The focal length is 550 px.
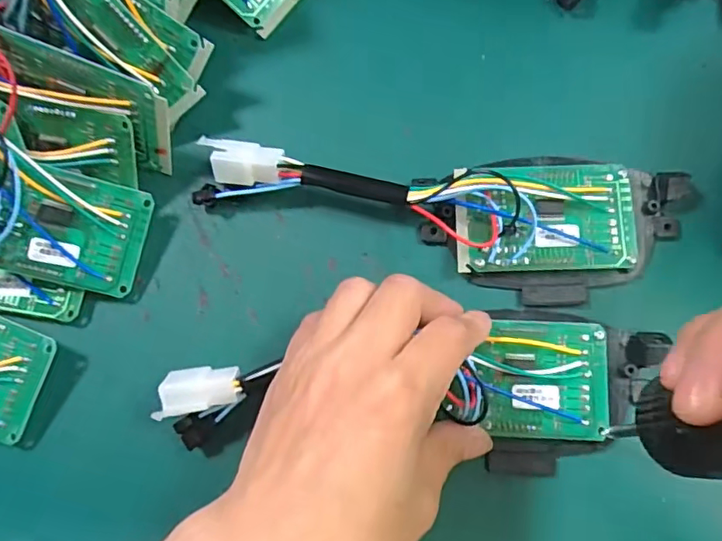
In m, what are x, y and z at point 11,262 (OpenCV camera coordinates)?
(-0.152, -0.004, 0.252)

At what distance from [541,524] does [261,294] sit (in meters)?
0.159

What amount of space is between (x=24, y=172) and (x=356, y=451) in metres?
0.186

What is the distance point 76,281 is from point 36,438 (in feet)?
0.232

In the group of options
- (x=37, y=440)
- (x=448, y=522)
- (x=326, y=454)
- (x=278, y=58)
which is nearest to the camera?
(x=326, y=454)

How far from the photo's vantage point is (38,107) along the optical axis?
25.0 centimetres

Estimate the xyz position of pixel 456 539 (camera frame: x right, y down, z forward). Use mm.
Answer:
(40, 113, 229)

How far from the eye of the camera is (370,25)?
0.289m

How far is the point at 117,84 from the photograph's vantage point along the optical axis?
0.781 ft

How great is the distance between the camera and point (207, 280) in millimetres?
261

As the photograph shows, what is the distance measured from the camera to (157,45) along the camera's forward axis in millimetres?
250

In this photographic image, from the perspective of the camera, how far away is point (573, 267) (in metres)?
0.241

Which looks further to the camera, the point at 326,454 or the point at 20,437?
the point at 20,437

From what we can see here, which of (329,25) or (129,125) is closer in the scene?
(129,125)

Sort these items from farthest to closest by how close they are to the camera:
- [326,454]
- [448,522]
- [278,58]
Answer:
1. [278,58]
2. [448,522]
3. [326,454]

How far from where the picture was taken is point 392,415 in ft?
0.562

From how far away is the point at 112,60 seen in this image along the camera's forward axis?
0.248 meters

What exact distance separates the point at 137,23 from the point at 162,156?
5.7 cm

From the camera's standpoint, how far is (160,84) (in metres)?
0.258

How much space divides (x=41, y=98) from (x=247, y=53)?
0.305 ft

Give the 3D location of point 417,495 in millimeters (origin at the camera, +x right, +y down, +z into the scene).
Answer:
(19, 76, 185)

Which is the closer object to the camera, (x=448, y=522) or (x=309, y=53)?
(x=448, y=522)
